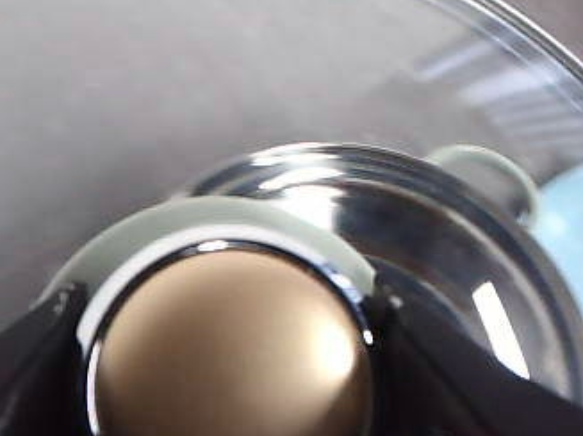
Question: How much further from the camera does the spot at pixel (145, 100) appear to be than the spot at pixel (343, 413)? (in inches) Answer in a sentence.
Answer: Behind the spot at pixel (343, 413), at a greater camera distance, sits the spot at pixel (145, 100), by 16.9 inches.

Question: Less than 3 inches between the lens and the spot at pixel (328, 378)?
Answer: No.

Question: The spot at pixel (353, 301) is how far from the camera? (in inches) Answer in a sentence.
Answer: The scene depth at the spot at pixel (353, 301) is 4.4 inches.

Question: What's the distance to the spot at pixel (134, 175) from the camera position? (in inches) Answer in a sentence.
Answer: The spot at pixel (134, 175) sits 21.4 inches from the camera.

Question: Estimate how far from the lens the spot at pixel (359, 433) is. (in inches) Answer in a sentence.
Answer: In camera coordinates, the spot at pixel (359, 433) has a depth of 4.2 inches.

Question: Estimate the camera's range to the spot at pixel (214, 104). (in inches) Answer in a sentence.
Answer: From where the picture was taken, the spot at pixel (214, 104) is about 21.8 inches away.

